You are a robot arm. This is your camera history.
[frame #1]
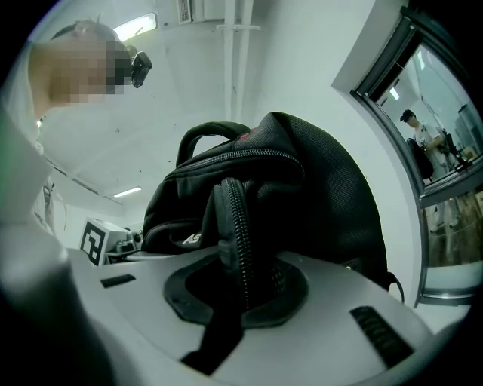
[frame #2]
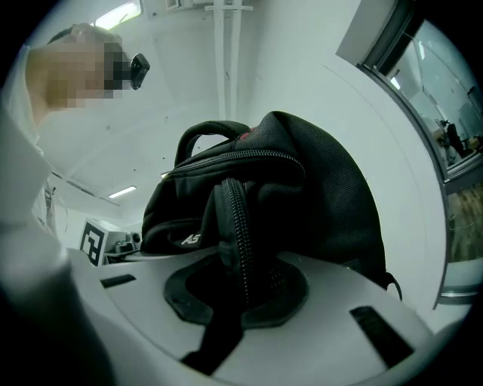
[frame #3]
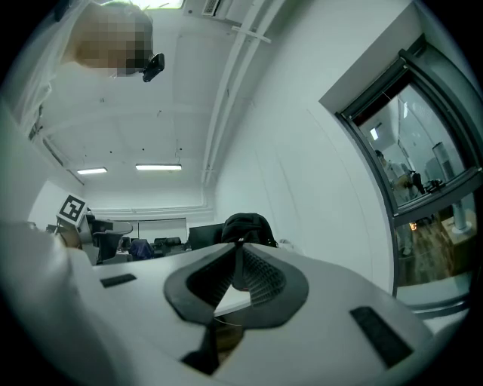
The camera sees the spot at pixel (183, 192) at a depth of 3.63 m.
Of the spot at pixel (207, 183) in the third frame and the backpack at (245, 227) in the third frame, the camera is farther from the spot at pixel (207, 183) in the third frame.
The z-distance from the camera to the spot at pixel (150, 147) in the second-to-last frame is 2.20 m.
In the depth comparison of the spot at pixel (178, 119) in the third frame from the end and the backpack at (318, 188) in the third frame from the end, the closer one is the backpack at (318, 188) in the third frame from the end.
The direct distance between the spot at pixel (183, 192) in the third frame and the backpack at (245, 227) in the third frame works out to 3.61 m.
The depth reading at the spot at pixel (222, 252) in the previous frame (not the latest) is 0.08 m.
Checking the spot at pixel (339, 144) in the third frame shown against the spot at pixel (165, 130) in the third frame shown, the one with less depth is the spot at pixel (339, 144) in the third frame shown.
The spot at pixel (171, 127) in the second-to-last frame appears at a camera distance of 1.98 m.
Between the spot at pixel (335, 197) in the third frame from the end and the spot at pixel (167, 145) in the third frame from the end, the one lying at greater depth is the spot at pixel (167, 145) in the third frame from the end.
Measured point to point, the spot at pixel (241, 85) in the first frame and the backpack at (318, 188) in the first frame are 1.76 m apart.
